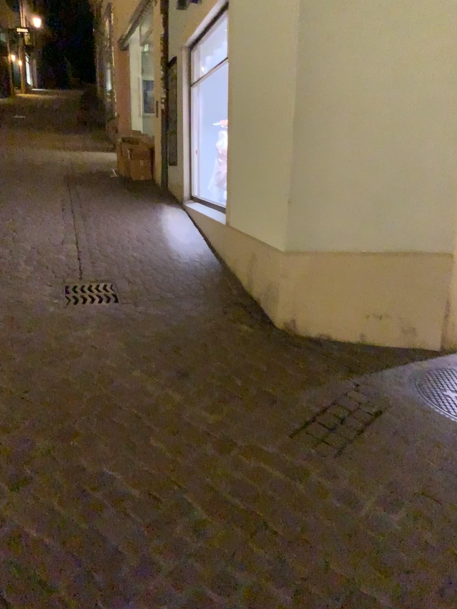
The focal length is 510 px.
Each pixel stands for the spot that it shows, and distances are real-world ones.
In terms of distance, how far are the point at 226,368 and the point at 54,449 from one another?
1.02 m

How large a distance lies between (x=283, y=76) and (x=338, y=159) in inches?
23.2

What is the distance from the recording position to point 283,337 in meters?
3.12

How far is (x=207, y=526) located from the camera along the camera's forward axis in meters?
1.67

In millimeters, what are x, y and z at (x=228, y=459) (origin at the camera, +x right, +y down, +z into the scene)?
(4, 642, 2010)

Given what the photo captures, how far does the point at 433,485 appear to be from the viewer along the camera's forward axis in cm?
196

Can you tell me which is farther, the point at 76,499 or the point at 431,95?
the point at 431,95

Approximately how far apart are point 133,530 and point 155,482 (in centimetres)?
23

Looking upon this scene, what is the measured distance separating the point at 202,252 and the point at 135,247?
0.65 meters

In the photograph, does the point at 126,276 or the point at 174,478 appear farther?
the point at 126,276

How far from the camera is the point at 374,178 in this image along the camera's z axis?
297 cm

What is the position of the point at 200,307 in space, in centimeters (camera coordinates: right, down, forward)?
(-19, 6, 348)

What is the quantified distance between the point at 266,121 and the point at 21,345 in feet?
6.56

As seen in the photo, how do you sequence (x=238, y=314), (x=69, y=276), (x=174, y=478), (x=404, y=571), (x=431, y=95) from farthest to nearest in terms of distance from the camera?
(x=69, y=276)
(x=238, y=314)
(x=431, y=95)
(x=174, y=478)
(x=404, y=571)

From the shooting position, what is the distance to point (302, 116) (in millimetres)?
2932

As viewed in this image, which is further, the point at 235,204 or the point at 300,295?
the point at 235,204

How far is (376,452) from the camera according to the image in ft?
7.00

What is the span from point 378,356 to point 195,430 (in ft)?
4.52

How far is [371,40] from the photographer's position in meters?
2.80

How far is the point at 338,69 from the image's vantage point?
9.28ft

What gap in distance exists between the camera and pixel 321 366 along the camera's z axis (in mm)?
2836

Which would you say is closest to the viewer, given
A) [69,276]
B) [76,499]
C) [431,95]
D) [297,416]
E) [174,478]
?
[76,499]

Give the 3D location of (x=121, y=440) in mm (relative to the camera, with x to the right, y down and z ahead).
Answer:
(-431, 578, 2051)
